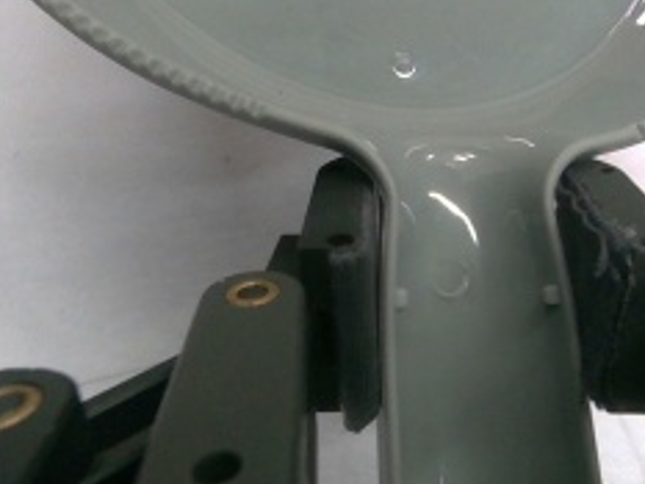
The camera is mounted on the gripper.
(1) Can you estimate how far the spot at pixel x=89, y=272 is from the spot at pixel x=125, y=42, in cm? Return JSON.
Solution: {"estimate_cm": 8.0}
(2) the depth at the spot at pixel x=643, y=269, in cm? Return JSON.
Solution: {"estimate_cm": 6.7}
(3) depth of the spot at pixel x=125, y=42
Give it in cm. Return JSON.
Solution: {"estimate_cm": 8.8}
(4) Between the spot at pixel x=225, y=341 and the spot at pixel x=89, y=272, how much farther out is the latter, in cm? Return JSON.
Solution: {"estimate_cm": 8.5}
(5) Find the distance between the spot at pixel x=527, y=186 and the camera. Give it in cm. Return JSON.
Solution: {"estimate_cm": 8.6}
(6) how far away is the spot at pixel x=42, y=217 from the camera in this shot
Give it in cm. Return JSON.
Solution: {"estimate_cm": 15.8}
(7) depth from camera for the spot at pixel x=53, y=366
Give it in cm. Return JSON.
Solution: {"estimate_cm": 14.4}
